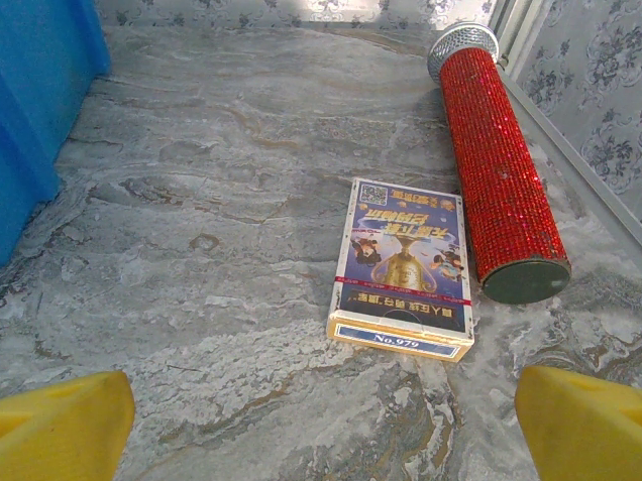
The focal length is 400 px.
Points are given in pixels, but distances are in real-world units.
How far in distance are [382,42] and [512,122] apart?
19.6 cm

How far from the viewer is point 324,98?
0.300 meters

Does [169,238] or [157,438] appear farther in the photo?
[169,238]

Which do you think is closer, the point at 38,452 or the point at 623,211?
the point at 38,452

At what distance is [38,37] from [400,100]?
0.235m

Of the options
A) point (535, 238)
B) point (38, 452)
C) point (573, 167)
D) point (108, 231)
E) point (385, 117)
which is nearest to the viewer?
point (38, 452)

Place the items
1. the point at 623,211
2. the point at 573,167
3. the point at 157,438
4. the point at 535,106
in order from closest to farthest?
the point at 157,438 → the point at 623,211 → the point at 573,167 → the point at 535,106

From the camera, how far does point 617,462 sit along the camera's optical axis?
6.4 cm

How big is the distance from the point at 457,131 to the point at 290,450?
197mm

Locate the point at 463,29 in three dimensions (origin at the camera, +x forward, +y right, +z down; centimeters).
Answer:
(28.4, 10.4, -15.3)

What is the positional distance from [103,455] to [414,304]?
122mm

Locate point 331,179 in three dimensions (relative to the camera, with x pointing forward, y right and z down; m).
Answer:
(0.241, 0.006, -0.037)

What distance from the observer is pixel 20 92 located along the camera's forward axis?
0.193 meters

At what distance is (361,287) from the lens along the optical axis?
17.0 centimetres

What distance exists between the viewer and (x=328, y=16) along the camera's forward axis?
40.1 cm

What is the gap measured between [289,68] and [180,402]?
0.273 metres

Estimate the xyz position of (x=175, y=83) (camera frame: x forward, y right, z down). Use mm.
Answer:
(299, -111, -120)

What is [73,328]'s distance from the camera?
0.169 m

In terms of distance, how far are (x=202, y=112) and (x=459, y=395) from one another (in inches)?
9.43

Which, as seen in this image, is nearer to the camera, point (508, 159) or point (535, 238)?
point (535, 238)

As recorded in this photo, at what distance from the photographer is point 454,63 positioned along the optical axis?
0.278 metres

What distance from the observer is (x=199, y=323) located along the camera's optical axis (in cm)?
17.4

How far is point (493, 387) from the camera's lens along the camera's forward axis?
16.5 cm
